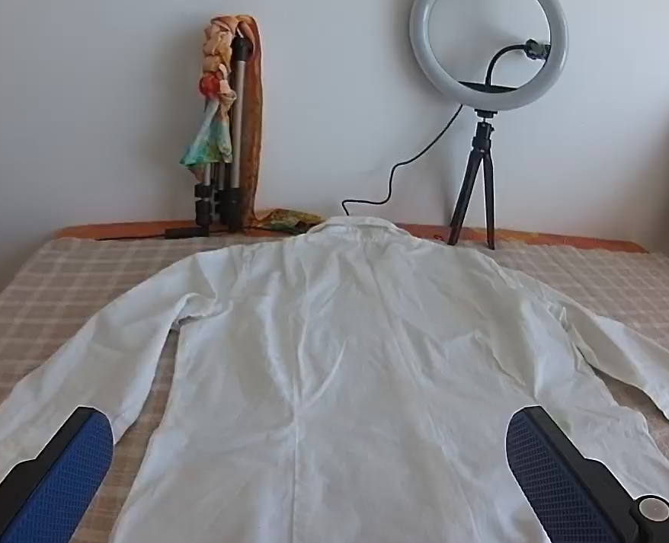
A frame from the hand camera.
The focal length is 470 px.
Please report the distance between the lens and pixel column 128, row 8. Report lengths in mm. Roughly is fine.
583
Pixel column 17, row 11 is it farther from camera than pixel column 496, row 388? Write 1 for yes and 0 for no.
1
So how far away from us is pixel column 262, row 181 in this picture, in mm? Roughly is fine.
747
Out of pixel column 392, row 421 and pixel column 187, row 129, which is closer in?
pixel column 392, row 421
